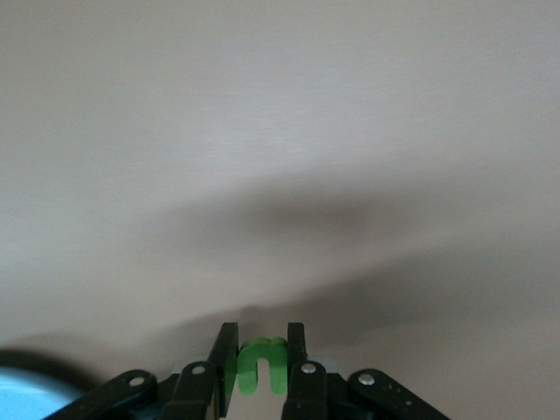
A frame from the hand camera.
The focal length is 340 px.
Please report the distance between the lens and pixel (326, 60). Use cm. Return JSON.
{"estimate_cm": 16.8}
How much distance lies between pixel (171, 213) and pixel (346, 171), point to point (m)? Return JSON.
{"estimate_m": 0.095}
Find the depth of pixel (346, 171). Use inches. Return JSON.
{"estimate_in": 6.8}
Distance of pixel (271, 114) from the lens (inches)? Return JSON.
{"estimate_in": 6.8}
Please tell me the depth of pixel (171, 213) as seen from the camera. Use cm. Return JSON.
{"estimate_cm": 18.1}
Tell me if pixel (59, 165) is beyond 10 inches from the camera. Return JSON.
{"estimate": false}
